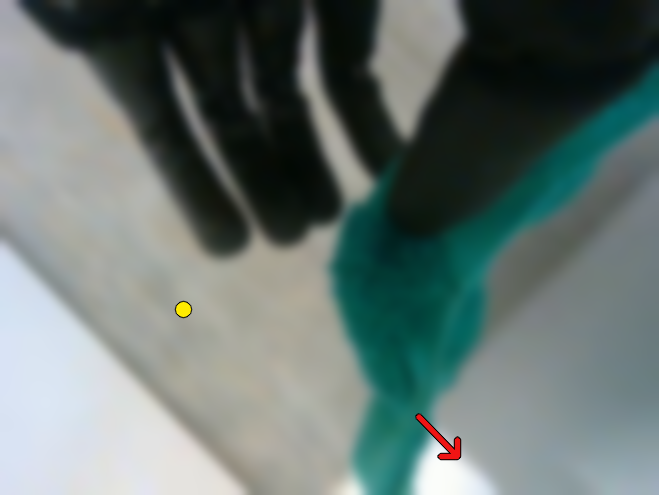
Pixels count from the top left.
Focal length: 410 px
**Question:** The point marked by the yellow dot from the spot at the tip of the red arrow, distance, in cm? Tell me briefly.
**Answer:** I'd say 39.5 cm.

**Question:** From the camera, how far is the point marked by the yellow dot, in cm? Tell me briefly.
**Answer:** Depth: 56.3 cm.

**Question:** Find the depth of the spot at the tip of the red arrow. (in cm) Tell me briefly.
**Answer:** That's 45.5 cm.

